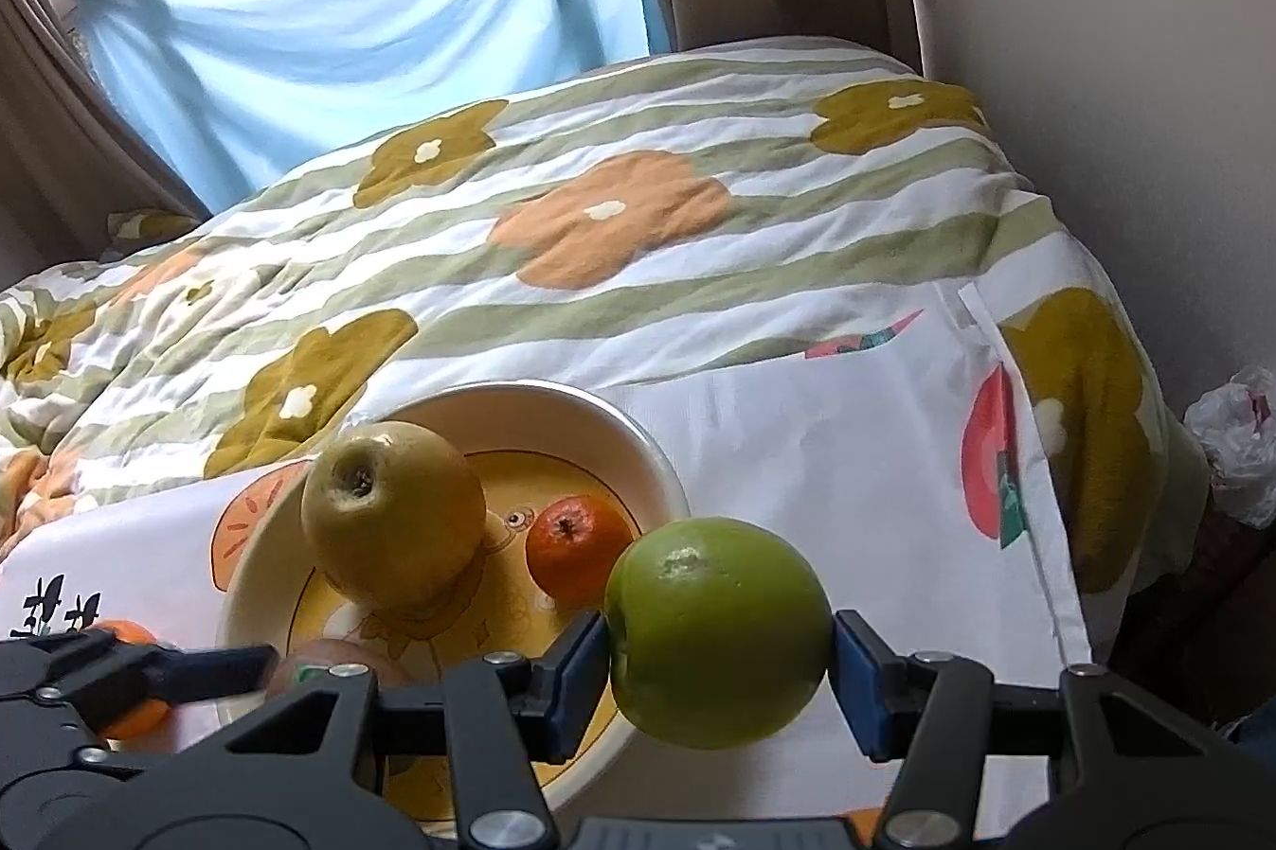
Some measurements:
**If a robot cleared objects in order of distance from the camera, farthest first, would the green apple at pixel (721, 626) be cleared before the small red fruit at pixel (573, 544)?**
no

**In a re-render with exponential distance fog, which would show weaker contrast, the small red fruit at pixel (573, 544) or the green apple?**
the small red fruit

